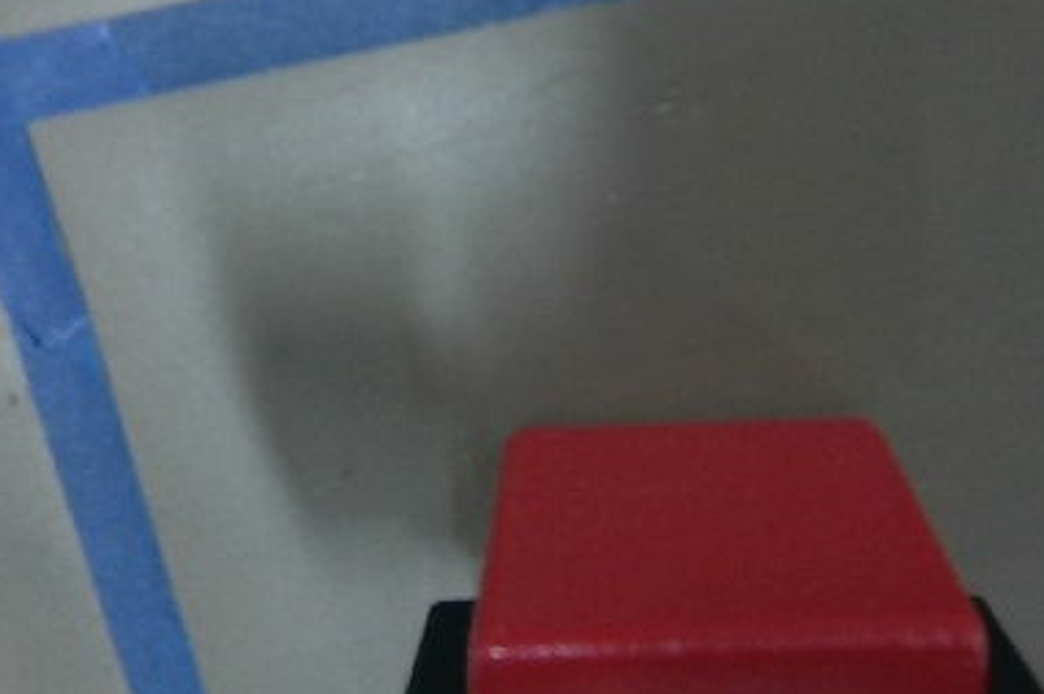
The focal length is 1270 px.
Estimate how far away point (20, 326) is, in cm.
15.8
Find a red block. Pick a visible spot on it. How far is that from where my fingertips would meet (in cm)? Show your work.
Where the fingertips would meet: at (704, 667), depth: about 16.0 cm
Red block: at (728, 643), depth: about 11.8 cm
Forward = object depth - fingertip depth = 11.8 - 16.0 = -4.2 cm
Right of the fingertips: about -0.1 cm
Down from the fingertips: about -1.7 cm
Total distance = sqrt(forward^2 + right^2 + down^2) = sqrt((-4.2)^2 + (-0.1)^2 + (-1.7)^2) = 4.5 cm
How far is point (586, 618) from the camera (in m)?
0.12
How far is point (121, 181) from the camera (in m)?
0.15
